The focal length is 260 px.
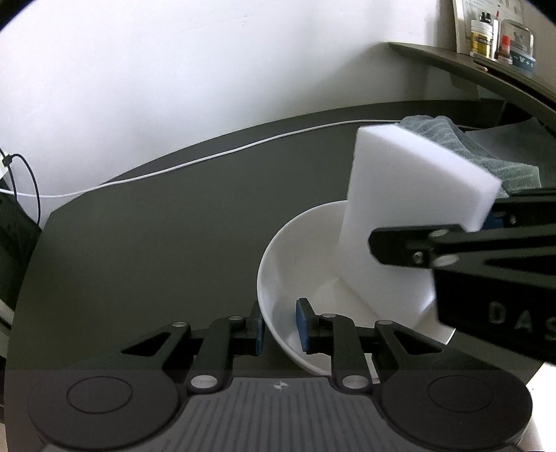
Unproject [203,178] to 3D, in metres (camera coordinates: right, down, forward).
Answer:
(-0.115, -0.094, 0.376)

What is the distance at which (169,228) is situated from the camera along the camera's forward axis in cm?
31.2

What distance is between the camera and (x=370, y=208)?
16.2 cm

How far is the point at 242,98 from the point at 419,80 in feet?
1.440

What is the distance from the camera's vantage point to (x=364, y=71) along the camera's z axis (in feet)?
1.525

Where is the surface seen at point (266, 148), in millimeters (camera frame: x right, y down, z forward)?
(-22, -151, 409)

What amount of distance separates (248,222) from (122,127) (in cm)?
36.9

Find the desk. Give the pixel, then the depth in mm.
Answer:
(146, 223), 329 mm

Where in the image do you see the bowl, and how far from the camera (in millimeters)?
(305, 250), 199 millimeters

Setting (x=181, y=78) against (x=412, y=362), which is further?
(x=181, y=78)

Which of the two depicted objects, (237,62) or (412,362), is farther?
(237,62)

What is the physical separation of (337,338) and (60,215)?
0.587m

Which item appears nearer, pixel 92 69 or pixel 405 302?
pixel 405 302

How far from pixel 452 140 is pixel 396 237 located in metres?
0.287

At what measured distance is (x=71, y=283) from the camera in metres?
0.274

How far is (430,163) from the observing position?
0.114 m

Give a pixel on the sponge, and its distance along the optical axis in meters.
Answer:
[409,195], 0.131 meters

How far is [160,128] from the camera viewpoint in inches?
17.74

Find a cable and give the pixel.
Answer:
(208, 158)

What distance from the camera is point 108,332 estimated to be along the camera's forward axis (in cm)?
21.9

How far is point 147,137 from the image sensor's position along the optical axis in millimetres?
453
